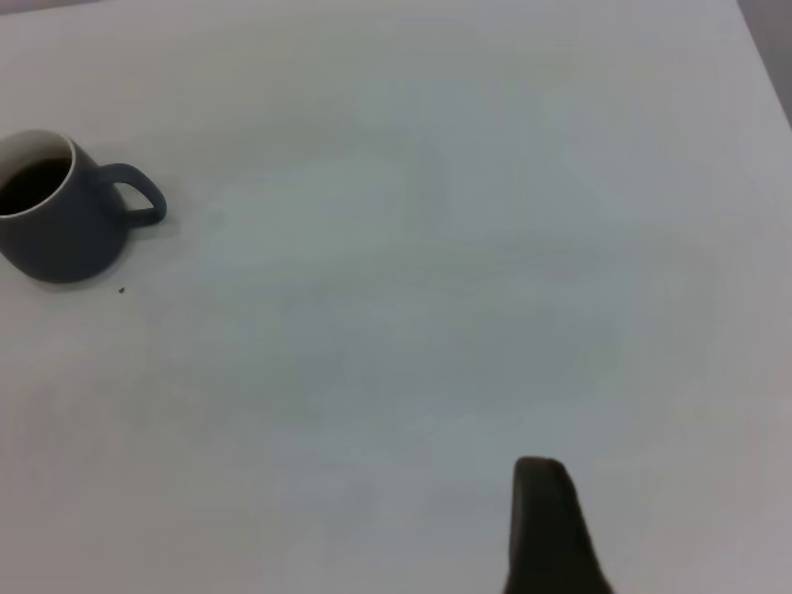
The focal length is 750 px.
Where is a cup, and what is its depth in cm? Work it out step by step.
Position in the image: (69, 206)
Endpoints: (83, 151), (83, 280)
Size in the image = 280 - 151 = 129 px
Real size: about 9.6 cm
Depth = focal length * real size / size in the image = 750 * 9.6 / 129 = 55.8 cm
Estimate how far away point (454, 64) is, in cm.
64.2
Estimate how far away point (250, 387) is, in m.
0.511
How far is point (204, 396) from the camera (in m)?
0.510
